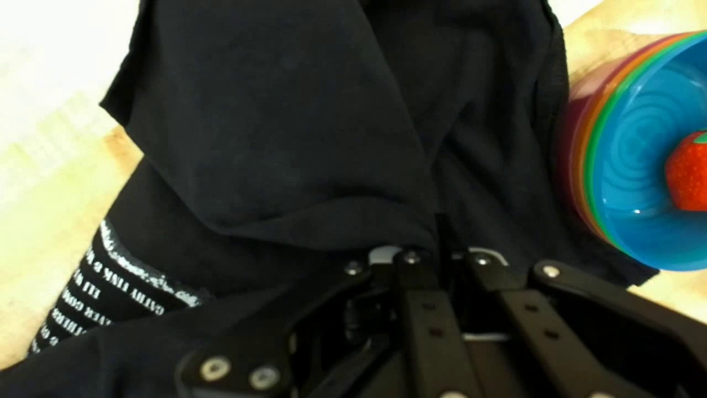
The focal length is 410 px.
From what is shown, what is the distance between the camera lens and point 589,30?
0.257 m

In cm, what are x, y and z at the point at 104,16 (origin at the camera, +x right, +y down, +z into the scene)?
(-13.4, -9.8, 21.7)

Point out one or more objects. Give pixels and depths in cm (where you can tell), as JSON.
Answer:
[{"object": "black shirt", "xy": [288, 121], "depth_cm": 17.4}, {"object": "red strawberry", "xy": [694, 174]}]

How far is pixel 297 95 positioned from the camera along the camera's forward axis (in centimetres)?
17.3

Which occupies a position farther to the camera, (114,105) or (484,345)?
(114,105)

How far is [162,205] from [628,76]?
0.253 meters

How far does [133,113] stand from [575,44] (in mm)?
268

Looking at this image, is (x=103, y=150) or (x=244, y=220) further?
(x=103, y=150)

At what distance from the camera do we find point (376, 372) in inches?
3.34

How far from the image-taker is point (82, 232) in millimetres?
249

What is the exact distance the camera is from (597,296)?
10.8cm

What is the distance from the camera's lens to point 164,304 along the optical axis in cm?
21.6

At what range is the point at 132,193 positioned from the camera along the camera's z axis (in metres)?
0.227

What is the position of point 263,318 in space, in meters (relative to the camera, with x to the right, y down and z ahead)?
(-0.022, 0.029, 0.097)

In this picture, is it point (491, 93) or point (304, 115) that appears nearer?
point (304, 115)

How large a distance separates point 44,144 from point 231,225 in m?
0.138

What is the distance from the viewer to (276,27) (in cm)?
17.3

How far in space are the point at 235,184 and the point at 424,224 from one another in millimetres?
85
